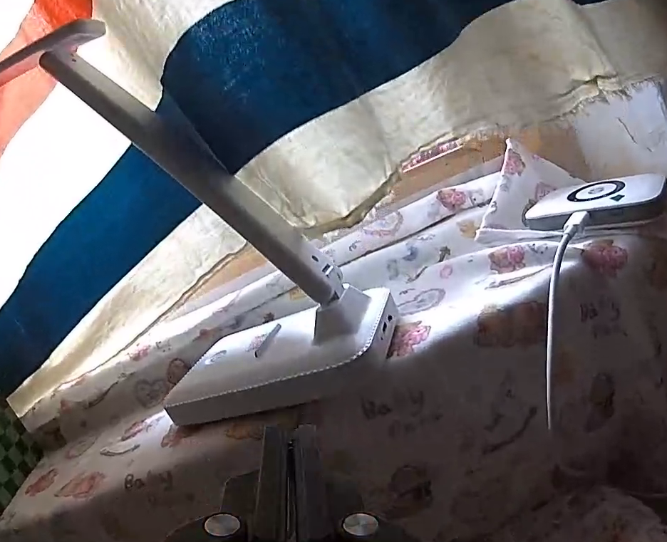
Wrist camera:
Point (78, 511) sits 18.9 cm from the camera.
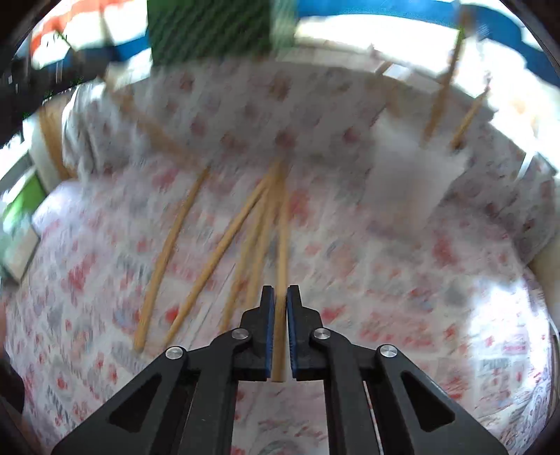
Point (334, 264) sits 17.3 cm from the camera.
